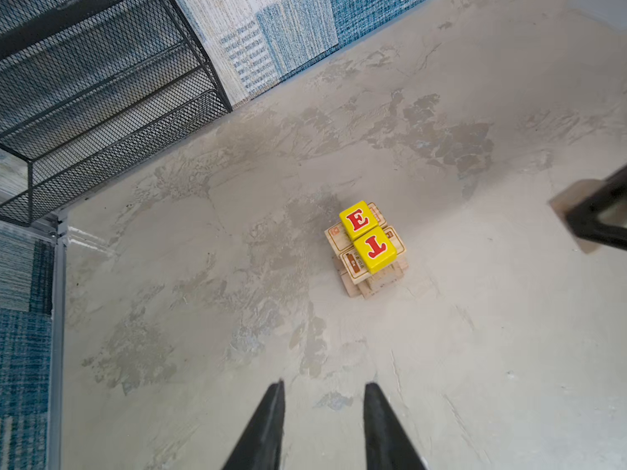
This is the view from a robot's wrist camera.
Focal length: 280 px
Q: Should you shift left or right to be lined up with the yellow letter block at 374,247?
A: right
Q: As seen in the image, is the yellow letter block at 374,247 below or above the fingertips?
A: above
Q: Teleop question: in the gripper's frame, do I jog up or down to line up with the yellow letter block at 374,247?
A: down
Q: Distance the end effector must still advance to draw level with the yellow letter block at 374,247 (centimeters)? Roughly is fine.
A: 15
